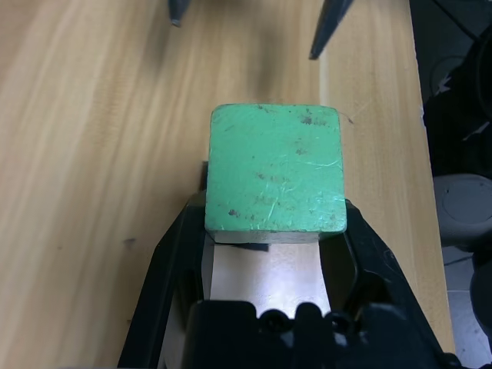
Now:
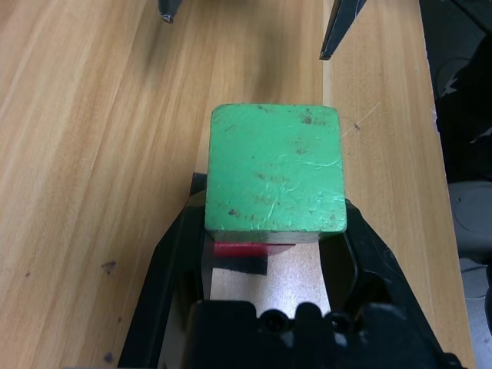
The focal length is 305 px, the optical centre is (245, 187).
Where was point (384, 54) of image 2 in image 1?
[376, 54]
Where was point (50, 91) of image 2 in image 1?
[72, 87]
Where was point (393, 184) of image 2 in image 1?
[382, 172]
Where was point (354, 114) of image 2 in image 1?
[347, 109]
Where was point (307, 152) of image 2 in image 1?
moved
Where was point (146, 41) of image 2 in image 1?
[158, 42]
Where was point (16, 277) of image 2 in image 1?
[49, 251]
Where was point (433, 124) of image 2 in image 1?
[421, 119]
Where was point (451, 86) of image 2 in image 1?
[445, 85]
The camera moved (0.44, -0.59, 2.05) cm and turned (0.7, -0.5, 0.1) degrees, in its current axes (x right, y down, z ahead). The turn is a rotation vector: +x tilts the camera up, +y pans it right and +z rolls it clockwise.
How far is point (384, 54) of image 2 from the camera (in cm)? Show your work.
Match in image 1: (376, 54)
Lens distortion: small
Corrected for the turn = (376, 54) rotated by (-0.7, 0.5, -0.1) degrees = (378, 58)
Disparity in x = 378 − 384 = -6 px, too small to triangulate
Depth ≈ 24.3 cm
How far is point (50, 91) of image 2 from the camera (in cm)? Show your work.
Match in image 1: (72, 87)
Lens distortion: small
Corrected for the turn = (72, 87) rotated by (-0.7, 0.5, -0.1) degrees = (76, 92)
Disparity in x = 76 − 50 = 26 px
Pixels from centre = 76 − 245 = -169 px
Depth = (focal length × move right − pixels from centre × move ahead) ÷ disparity = (305 × 0.44 − (-169) × 2.05) ÷ 26 = (134.2 − (-346.45)) ÷ 26 = 480.65 ÷ 26 = 18.5 cm
